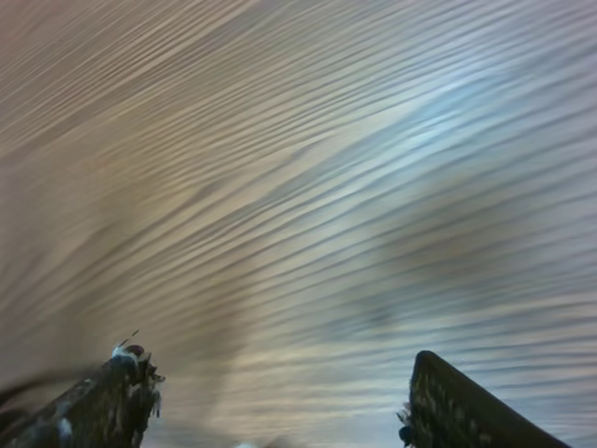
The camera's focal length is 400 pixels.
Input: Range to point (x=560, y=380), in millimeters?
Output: About 216 mm.
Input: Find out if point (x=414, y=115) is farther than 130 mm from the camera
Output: Yes
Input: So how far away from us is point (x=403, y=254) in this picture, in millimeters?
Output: About 237 mm from the camera.
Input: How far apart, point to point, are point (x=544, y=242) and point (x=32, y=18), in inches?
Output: Roughly 16.0 in in a straight line.
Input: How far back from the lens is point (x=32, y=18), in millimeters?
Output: I'd say 323 mm.
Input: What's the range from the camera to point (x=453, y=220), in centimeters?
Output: Estimated at 22.7 cm.
